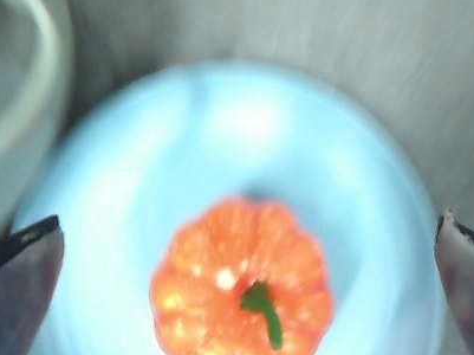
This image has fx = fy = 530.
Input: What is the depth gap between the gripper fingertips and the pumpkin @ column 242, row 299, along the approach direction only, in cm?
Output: 5.3 centimetres more.
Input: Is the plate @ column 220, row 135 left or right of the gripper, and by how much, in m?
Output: 0.016 metres left, roughly.
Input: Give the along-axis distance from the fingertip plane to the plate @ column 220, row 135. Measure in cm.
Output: Estimated 15.0 centimetres.
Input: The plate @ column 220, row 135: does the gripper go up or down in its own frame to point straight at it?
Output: You'd move down.
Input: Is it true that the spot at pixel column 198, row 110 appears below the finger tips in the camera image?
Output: No.
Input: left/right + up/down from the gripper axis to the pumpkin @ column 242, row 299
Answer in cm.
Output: Go 0.3 centimetres left and 6.5 centimetres down.
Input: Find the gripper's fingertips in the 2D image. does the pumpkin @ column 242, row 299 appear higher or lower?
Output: In the 2D image, the pumpkin @ column 242, row 299 appears lower than the gripper's fingertips.
